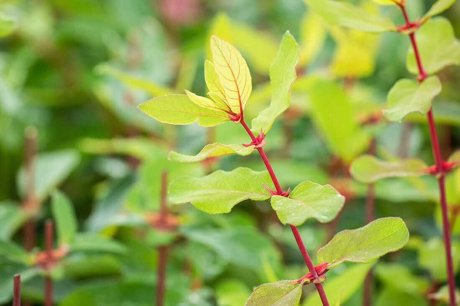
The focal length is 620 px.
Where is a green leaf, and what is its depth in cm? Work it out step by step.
Pixel: (279, 83)
Opposite edges: (263, 133), (294, 39)
Span in pixels = √((294 - 263)² + (133 - 39)²) = 99 px
Real span ≈ 5.1 cm
Distance = focal length × real span / span in pixels = 620 × 5.1 / 99 = 31.9 cm
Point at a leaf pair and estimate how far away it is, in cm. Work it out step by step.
Pixel: (253, 188)
Opposite edges: (169, 185), (343, 203)
Span in pixels = √((343 - 169)² + (203 - 185)²) = 175 px
Real span ≈ 8.9 cm
Distance = focal length × real span / span in pixels = 620 × 8.9 / 175 = 31.5 cm
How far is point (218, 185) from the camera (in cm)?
32.3
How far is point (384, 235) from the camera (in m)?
0.311
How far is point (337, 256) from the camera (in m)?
0.318
